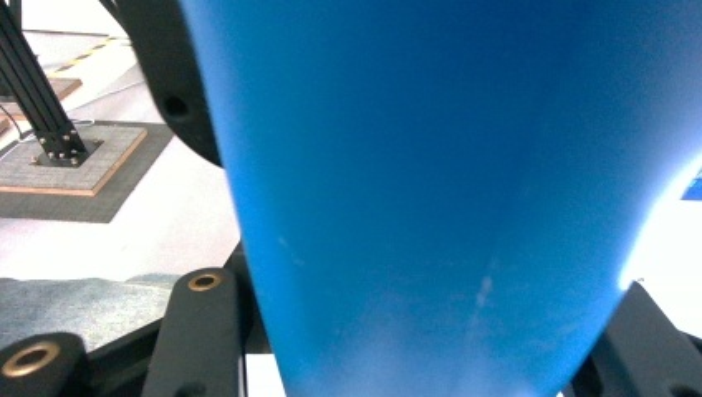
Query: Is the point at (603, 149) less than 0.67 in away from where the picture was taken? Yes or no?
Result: no
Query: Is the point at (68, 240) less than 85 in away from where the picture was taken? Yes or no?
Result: yes
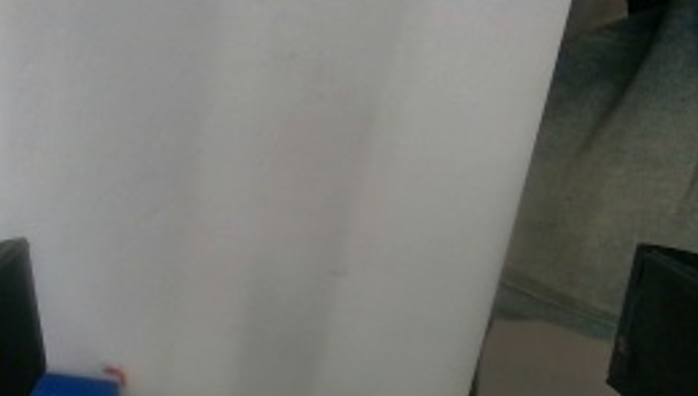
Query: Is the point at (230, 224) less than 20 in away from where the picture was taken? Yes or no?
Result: yes
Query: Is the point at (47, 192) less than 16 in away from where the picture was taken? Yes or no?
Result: yes
